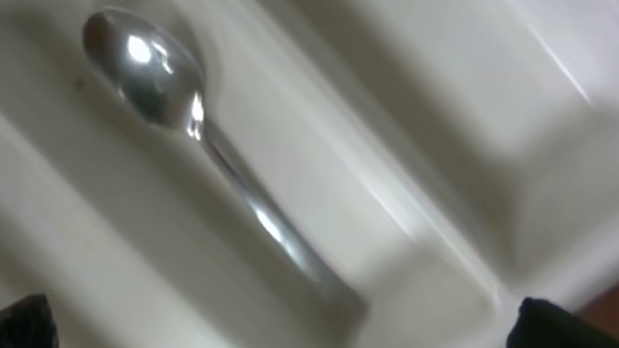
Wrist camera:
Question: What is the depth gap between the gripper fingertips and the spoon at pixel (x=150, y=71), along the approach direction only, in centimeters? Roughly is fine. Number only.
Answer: 15

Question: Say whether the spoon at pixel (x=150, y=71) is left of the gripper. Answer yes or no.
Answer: yes

